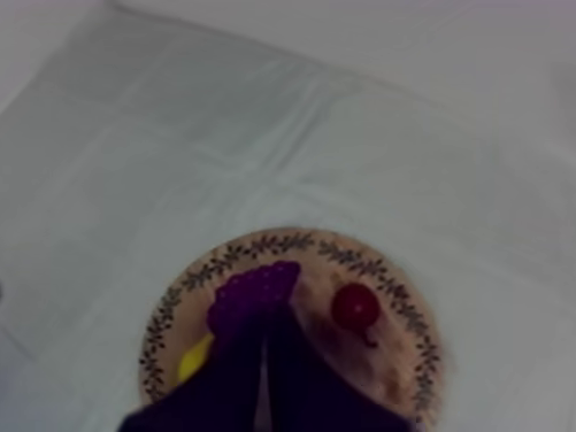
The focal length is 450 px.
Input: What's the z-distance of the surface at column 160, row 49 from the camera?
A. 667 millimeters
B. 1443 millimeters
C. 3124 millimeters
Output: A. 667 millimeters
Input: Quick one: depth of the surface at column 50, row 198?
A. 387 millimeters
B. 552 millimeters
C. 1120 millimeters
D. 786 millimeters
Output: B. 552 millimeters
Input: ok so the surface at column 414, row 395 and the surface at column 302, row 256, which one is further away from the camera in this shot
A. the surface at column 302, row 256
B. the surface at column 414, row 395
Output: A. the surface at column 302, row 256
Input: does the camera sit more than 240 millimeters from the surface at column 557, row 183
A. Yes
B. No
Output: A. Yes
